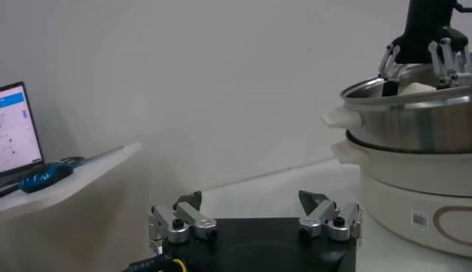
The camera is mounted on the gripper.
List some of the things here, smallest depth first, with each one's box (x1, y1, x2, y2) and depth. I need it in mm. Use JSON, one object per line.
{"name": "stainless steel steamer pot", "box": [323, 67, 472, 154], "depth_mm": 260}
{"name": "white electric cooker", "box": [323, 0, 472, 257], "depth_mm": 286}
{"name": "blue computer mouse", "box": [19, 163, 74, 193], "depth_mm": 436}
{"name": "laptop", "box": [0, 82, 44, 188], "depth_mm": 664}

